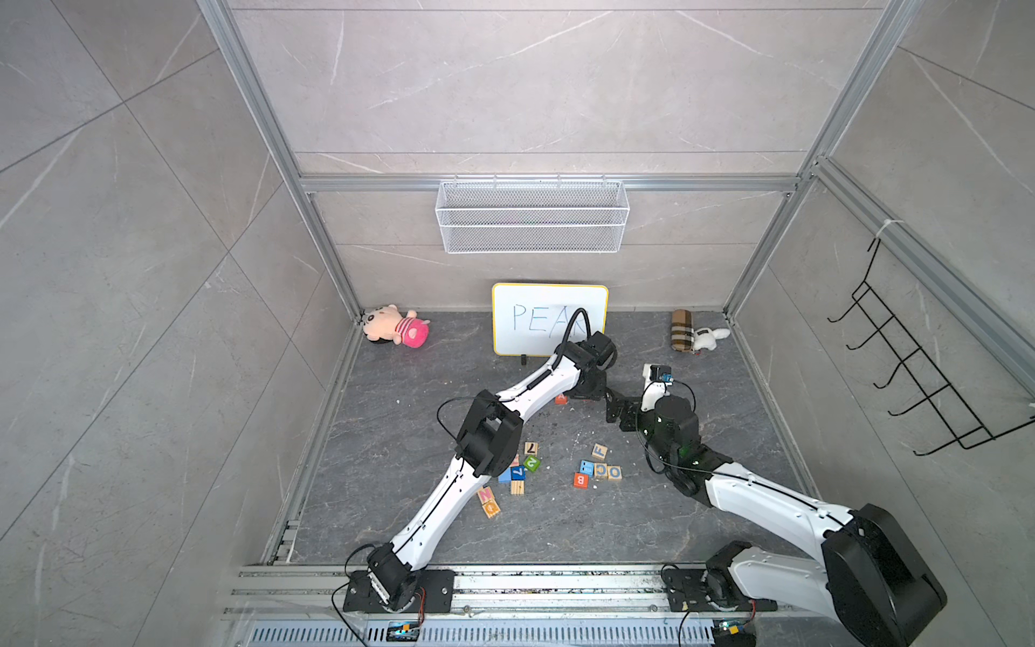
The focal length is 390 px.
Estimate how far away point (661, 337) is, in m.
1.165
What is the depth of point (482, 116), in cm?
83.3
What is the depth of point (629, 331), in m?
1.189
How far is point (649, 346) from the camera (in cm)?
114.3
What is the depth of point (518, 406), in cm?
66.0
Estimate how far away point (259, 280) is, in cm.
82.3
